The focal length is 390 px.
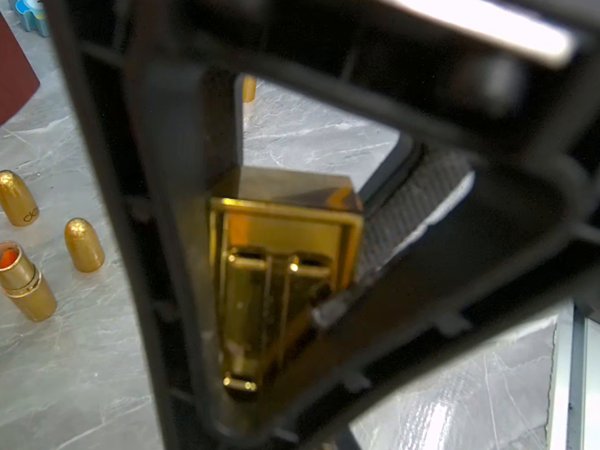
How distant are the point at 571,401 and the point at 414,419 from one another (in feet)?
0.36

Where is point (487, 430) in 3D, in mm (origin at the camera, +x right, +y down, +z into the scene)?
(110, 113, 253)

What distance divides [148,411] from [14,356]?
0.08m

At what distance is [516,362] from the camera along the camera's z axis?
28.2cm

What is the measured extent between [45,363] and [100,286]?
0.05 meters

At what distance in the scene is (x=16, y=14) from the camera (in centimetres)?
36.6

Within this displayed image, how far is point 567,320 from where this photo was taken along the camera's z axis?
30.9 centimetres

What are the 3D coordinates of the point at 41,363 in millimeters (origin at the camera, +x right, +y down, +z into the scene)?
(-147, 73, 215)

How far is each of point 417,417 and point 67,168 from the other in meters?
0.29

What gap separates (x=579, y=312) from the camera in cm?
31.6

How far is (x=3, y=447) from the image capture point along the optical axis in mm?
192

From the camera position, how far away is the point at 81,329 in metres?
0.23

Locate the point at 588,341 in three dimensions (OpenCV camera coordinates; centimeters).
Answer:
(20.2, 7.5, 30.4)

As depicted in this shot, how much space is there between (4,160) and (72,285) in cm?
12.0

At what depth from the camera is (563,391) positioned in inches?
10.94

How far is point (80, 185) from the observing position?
0.28m

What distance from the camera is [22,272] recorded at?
0.19m
